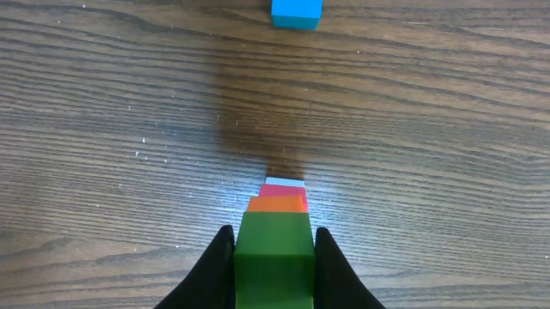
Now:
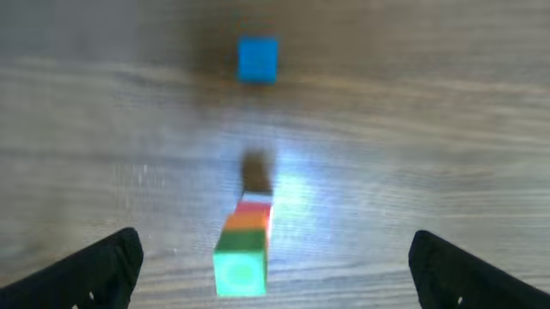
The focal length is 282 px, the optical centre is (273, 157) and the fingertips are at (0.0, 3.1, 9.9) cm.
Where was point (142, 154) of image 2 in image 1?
[139, 123]
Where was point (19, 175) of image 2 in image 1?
out of view
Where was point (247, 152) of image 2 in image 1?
[273, 122]
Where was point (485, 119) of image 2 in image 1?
out of view
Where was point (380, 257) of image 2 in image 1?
[435, 264]
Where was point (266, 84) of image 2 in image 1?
[305, 30]
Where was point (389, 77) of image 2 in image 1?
[465, 27]
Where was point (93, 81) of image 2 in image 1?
[81, 25]
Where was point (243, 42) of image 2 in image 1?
out of view
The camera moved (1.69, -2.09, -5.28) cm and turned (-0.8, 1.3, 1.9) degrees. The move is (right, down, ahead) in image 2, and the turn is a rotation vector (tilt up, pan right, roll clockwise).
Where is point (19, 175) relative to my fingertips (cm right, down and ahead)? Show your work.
Same point in image 1: out of view, so can't triangulate
Depth ≈ 24.3 cm
Right of the camera ≈ -22.1 cm
Down from the camera ≈ 1.6 cm
Offset = (right, down, depth) − fingertips = (-22.1, 1.6, 24.3) − (0.0, 3.1, 9.9) = (-22.1, -1.5, 14.4) cm
Between the fingers? no
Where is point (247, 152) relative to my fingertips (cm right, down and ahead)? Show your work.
Same point in image 1: (273, 122)
Lens distortion: small
Without the rotation = (273, 122) rotated by (0.8, -1.3, -1.9) degrees = (265, 118)
Shift in y = 118 − 152 = -34 px
Pixels from centre = 118 − 157 = -39 px
Depth = (focal length × move down − pixels from centre × move ahead) ÷ shift = (282 × (-2.09) − (-39) × (-5.28)) ÷ (-34) = (-589.38 − 205.92) ÷ (-34) = -795.3 ÷ (-34) = 23.4 cm
Right of the camera = (x − centre x) × depth ÷ focal length = (247 − 273) × 23.4 ÷ 282 = -2.2 cm
Down from the camera = (y − centre y) × depth ÷ focal length = (152 − 157) × 23.4 ÷ 282 = -0.4 cm
Offset = (right, down, depth) − fingertips = (-2.2, -0.4, 23.4) − (0.0, 3.1, 9.9) = (-2.2, -3.5, 13.5) cm
Between the fingers? no
